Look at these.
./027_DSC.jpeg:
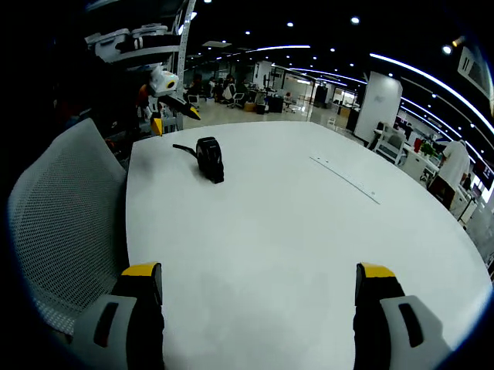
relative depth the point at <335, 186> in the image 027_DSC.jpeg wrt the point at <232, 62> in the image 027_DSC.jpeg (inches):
-187.9
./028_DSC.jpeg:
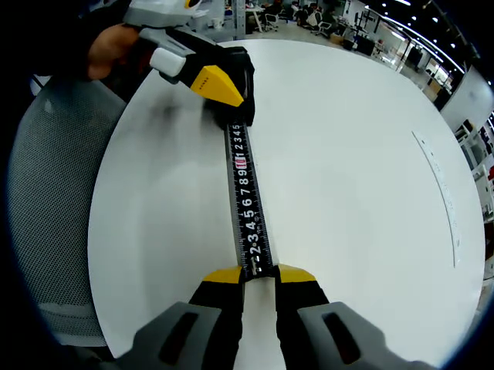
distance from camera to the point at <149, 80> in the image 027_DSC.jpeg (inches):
11.0
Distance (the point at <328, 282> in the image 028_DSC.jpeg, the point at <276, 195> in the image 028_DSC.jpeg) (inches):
3.8
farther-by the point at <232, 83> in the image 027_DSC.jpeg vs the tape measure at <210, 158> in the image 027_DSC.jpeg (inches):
176.4
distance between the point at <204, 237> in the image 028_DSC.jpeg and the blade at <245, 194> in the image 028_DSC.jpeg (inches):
2.1
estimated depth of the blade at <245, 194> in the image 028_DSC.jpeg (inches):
5.3
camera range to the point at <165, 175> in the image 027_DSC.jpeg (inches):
14.8
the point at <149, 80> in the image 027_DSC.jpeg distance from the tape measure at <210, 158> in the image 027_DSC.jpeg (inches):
10.7
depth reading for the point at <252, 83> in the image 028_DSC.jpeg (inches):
5.8
